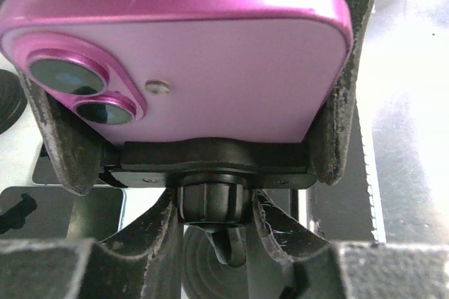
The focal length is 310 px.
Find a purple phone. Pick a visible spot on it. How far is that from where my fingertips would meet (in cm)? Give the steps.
Where the fingertips would meet: pixel (219, 184), depth ~ 14.9 cm
Purple phone: pixel (177, 62), depth ~ 6.3 cm
Forward = object depth - fingertip depth = 6.3 - 14.9 = -8.6 cm
Right of the fingertips ~ -0.7 cm
Down from the fingertips ~ -3.5 cm
Straight-line distance = sqrt(forward**2 + right**2 + down**2) = sqrt((-8.6)**2 + (-0.7)**2 + (-3.5)**2) = 9.3 cm
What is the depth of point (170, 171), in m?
0.105
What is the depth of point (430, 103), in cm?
34.0
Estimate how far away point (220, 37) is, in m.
0.056
